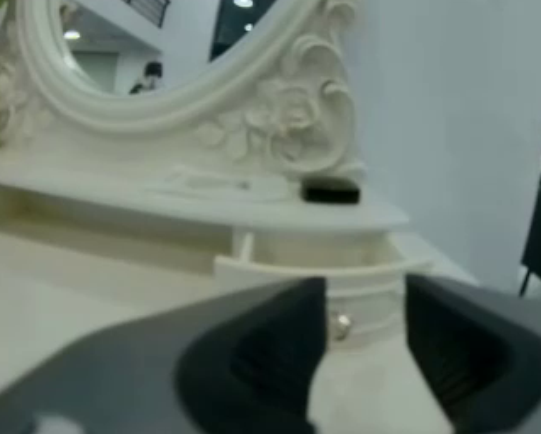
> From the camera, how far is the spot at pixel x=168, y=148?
0.350 metres
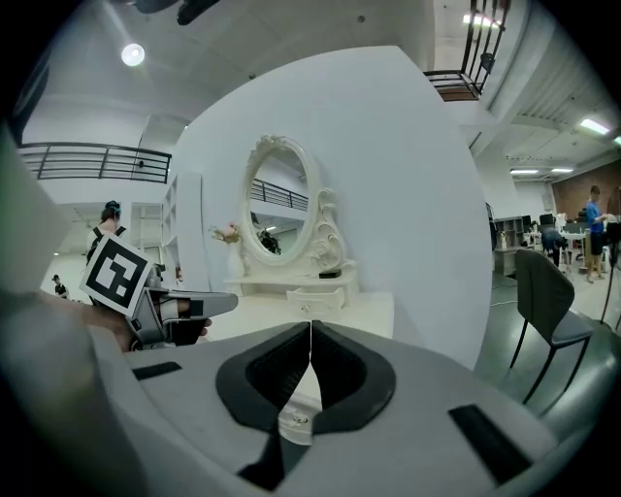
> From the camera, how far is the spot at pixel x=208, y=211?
1.170 metres
